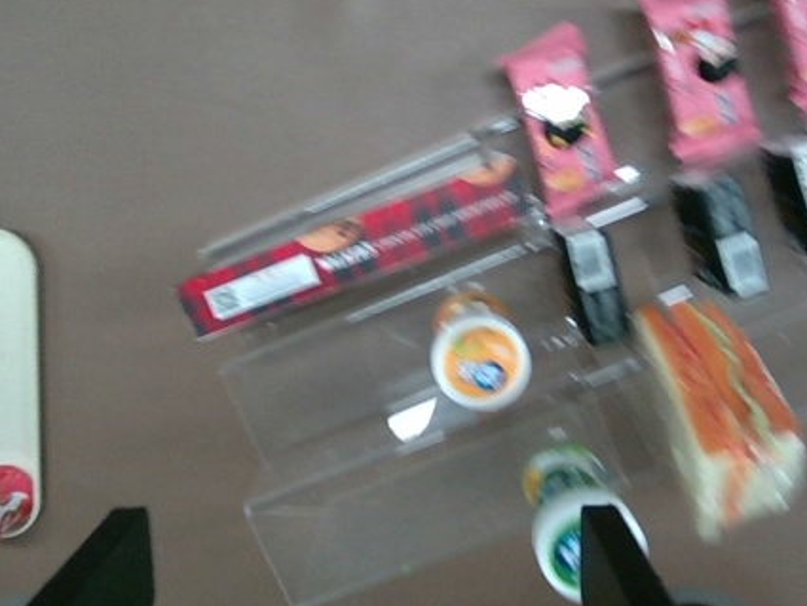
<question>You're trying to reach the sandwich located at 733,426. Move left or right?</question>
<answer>Easy: right.</answer>
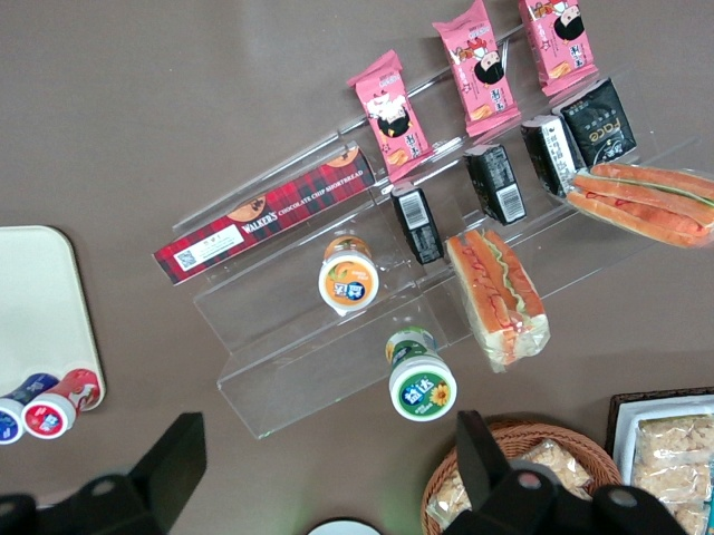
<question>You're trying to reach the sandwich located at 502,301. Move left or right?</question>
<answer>Easy: right.</answer>
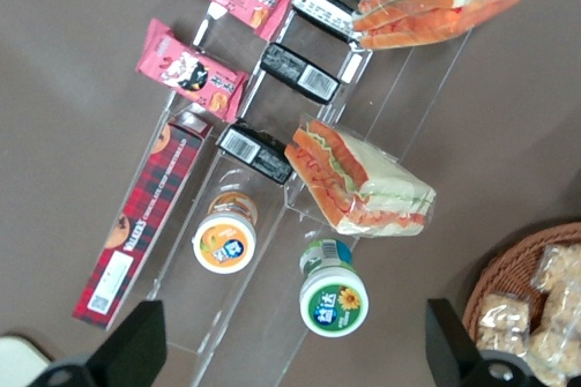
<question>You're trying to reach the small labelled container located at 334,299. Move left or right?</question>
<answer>Easy: right.</answer>
